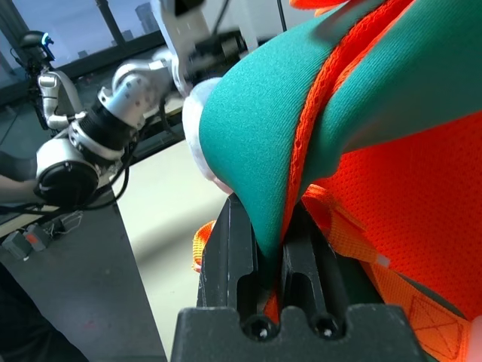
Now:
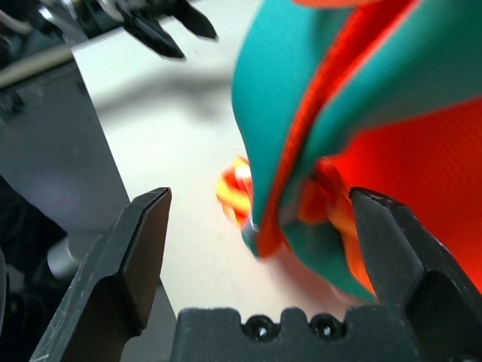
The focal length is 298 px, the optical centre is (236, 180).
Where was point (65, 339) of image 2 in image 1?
on the gripper
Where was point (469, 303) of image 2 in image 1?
on the gripper
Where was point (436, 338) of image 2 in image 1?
on the gripper
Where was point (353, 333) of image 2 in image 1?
on the gripper
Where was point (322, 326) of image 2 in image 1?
on the gripper
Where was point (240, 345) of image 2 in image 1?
on the gripper
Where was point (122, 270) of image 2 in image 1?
on the gripper
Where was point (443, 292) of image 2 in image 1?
on the gripper
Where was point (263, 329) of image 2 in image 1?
on the gripper
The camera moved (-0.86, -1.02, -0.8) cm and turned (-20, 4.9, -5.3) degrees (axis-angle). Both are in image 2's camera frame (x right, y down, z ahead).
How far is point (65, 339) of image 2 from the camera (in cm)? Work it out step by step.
In image 1: it moves with the camera, so can't triangulate
Estimated depth ≈ 6.4 cm
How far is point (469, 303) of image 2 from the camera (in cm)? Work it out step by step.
In image 1: it moves with the camera, so can't triangulate
Estimated depth ≈ 6.5 cm
